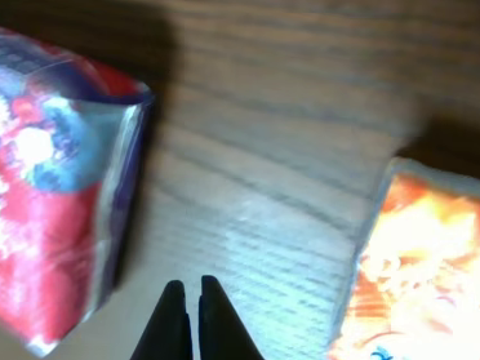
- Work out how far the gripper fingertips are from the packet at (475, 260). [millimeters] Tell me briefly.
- approx 85 millimeters
